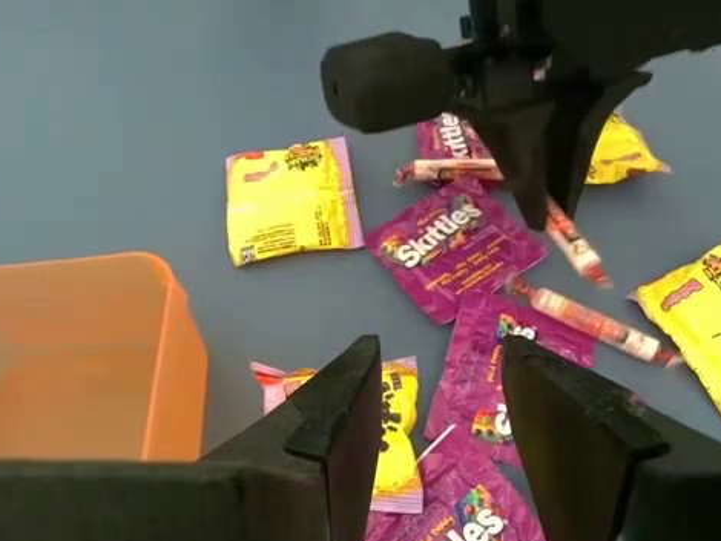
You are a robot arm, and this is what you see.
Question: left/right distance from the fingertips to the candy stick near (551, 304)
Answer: The side-to-side move that centers the gripper on the candy stick near (551, 304) is 7.0 centimeters to the right.

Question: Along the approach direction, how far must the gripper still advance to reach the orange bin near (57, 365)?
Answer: The approach-axis offset between the TCP and the orange bin is 12.4 centimeters.

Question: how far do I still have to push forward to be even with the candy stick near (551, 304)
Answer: The fingertips would draw level with the candy stick near (551, 304) after a forward move of 14.3 centimeters.

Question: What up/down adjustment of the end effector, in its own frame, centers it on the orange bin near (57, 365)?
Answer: The gripper's vertical error to the orange bin near (57, 365), expressed in its own frame, is 7.1 centimeters down.

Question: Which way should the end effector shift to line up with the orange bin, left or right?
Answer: Relative to the end effector, the orange bin falls on the left.

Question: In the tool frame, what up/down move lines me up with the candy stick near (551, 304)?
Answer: The gripper's vertical error to the candy stick near (551, 304), expressed in its own frame, is 4.5 centimeters down.

